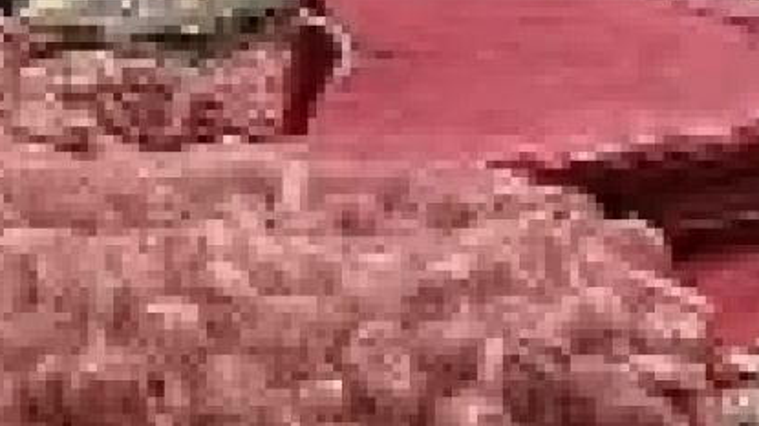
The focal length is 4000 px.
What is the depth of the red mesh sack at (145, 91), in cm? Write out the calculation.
Edges: (21, 103), (278, 96)
Physical size: about 18.5 cm
Size in pixels = sqrt((278 - 21)^2 + (103 - 96)^2) = 257 px
Depth = focal length * physical size / size in pixels = 4000 * 18.5 / 257 = 287.9 cm
